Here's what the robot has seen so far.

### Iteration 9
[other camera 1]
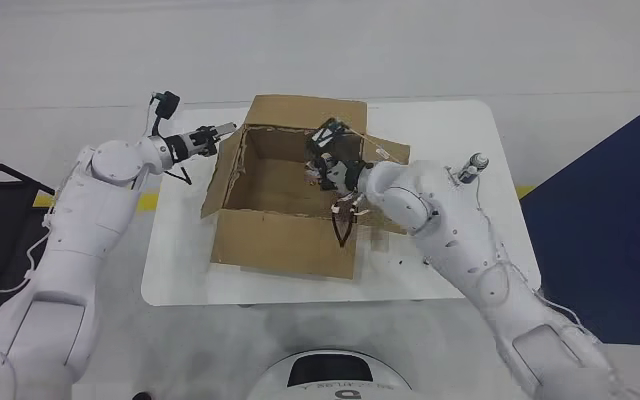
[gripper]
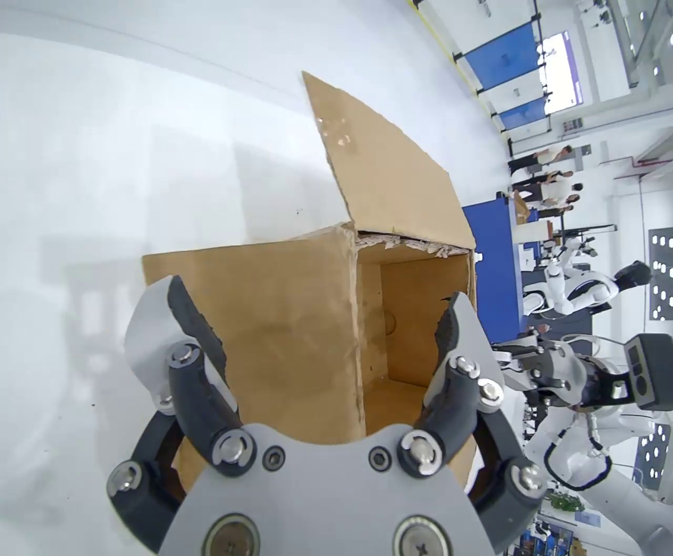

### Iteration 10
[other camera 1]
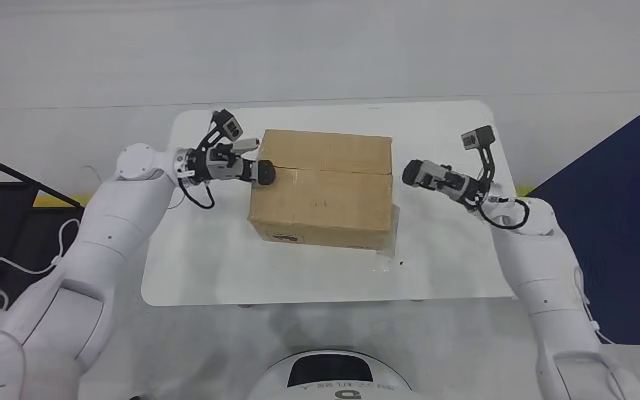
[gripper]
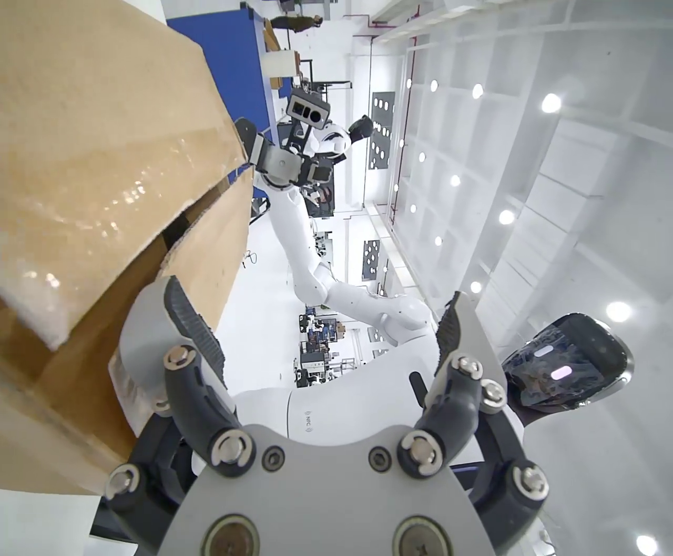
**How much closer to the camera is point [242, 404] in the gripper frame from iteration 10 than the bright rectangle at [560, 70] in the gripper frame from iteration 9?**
373.5 centimetres

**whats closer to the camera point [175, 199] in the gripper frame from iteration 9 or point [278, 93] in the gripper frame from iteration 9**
Point [175, 199] in the gripper frame from iteration 9

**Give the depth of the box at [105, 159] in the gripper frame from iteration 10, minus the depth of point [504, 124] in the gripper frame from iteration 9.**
-505.6 centimetres

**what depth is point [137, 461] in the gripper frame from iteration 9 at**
6.7 centimetres

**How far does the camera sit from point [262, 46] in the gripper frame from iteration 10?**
86.7 centimetres

